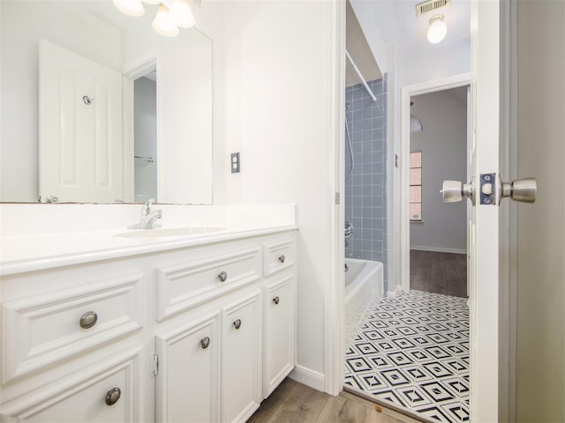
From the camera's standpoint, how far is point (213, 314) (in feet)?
2.91

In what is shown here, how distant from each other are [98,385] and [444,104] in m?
5.90

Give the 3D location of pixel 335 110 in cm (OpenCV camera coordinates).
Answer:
(26, -50, 128)

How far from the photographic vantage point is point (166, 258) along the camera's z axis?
745 mm

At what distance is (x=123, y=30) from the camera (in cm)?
119

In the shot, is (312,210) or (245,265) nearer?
(245,265)

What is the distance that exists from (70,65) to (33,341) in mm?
1043

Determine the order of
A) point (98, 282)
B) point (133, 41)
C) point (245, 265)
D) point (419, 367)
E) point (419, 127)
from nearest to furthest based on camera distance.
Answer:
point (98, 282) → point (245, 265) → point (133, 41) → point (419, 367) → point (419, 127)

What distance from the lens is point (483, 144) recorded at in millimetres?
469

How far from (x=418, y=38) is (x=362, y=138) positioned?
1.13m

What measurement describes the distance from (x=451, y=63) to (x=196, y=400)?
3.35 m

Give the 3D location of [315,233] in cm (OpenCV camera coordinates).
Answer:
(17, 12, 134)

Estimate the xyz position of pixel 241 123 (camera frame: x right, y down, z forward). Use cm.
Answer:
(-26, -55, 161)

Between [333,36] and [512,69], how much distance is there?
83cm

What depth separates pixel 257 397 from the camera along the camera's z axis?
1087 mm

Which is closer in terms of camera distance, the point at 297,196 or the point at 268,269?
the point at 268,269

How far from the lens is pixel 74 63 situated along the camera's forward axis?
3.40ft

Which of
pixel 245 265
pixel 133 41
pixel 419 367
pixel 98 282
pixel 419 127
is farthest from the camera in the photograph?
pixel 419 127

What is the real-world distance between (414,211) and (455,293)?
2.69 m

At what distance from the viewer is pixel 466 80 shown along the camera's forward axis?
249 centimetres

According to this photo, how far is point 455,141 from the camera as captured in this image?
4.73m

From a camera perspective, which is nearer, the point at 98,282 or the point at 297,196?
the point at 98,282

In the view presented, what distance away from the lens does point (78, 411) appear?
57cm
